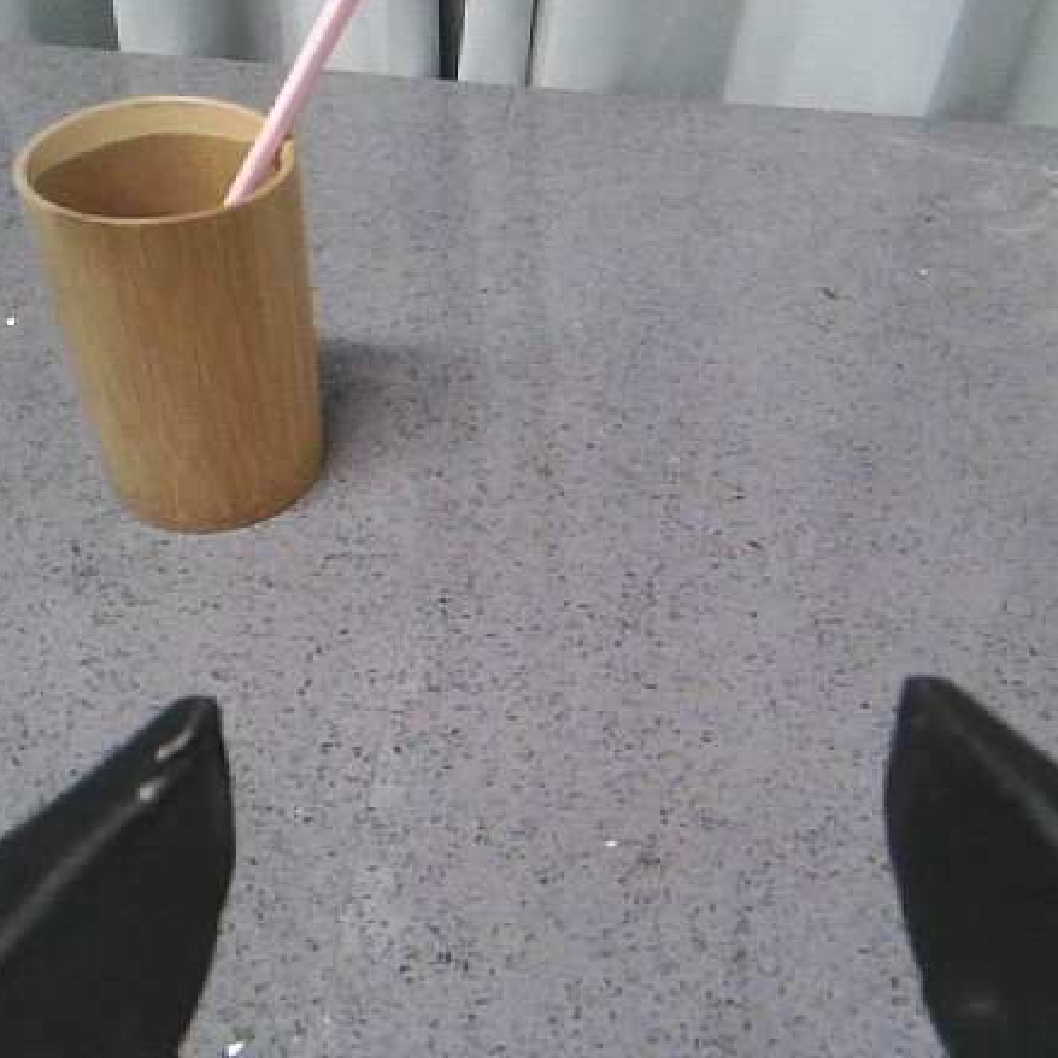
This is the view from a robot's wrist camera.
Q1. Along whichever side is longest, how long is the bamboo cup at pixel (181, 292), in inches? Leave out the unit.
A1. 5.7

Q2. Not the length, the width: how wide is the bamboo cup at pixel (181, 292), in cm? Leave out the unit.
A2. 7.7

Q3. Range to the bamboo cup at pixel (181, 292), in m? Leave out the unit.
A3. 0.350

